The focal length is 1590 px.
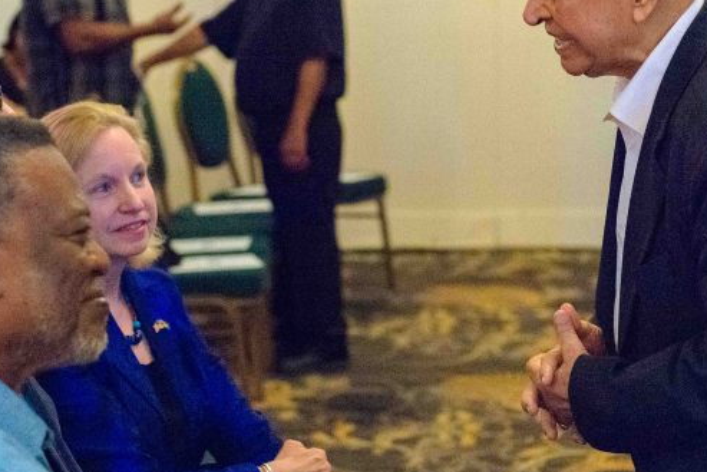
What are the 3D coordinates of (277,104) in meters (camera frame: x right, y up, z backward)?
(-0.27, 0.48, -5.72)

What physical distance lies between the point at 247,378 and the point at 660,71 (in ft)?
11.4

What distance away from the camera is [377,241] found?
828cm

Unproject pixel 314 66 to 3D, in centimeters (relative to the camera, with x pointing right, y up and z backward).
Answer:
(-14, 60, -563)

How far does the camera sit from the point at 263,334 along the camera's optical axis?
5632 mm

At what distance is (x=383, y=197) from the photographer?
776 centimetres

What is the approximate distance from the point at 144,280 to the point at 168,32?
12.1ft

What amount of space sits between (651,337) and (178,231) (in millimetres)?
4194

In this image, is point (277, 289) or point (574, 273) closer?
point (277, 289)

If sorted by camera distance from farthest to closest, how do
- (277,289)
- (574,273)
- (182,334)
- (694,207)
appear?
(574,273), (277,289), (182,334), (694,207)

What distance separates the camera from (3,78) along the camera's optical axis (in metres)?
6.32

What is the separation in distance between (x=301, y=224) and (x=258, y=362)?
2.37 ft

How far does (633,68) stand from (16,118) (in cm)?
88

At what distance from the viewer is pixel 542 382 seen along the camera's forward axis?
218 centimetres

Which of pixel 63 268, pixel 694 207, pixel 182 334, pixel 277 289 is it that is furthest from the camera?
pixel 277 289

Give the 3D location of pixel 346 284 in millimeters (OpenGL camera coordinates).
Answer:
(-34, -228, -7436)

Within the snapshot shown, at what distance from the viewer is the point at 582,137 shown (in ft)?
26.8

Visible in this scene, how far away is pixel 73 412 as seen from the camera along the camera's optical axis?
7.59 ft

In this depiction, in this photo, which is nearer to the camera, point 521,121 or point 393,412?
point 393,412

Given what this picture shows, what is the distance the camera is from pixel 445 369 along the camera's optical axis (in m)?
5.71

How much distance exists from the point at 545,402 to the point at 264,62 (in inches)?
143

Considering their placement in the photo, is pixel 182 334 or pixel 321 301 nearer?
pixel 182 334

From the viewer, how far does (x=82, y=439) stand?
2.33m
